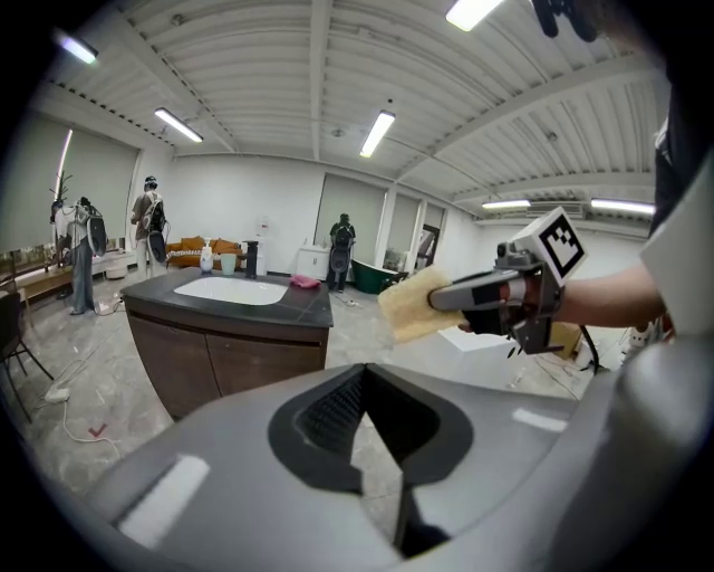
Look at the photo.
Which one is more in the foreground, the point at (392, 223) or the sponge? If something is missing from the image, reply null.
The sponge.
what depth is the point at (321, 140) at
Approx. 259 centimetres.
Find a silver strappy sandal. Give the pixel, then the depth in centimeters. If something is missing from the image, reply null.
null
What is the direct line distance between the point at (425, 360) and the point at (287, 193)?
Approx. 408 centimetres.
